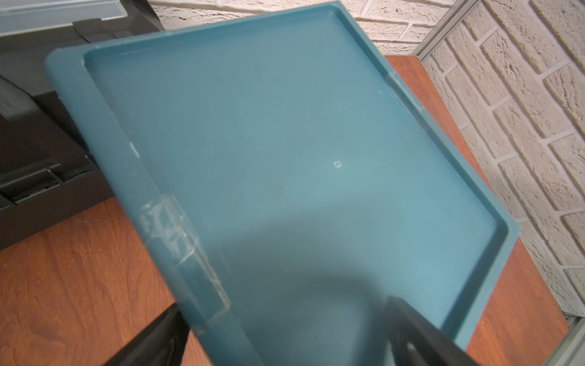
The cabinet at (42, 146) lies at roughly 156 mm from the camera.
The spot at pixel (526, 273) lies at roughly 448 mm from the camera.
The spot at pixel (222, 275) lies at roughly 81 mm from the camera.
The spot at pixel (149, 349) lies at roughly 64 mm from the camera.
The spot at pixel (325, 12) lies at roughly 168 mm from the camera.
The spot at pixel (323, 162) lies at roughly 117 mm from the camera.
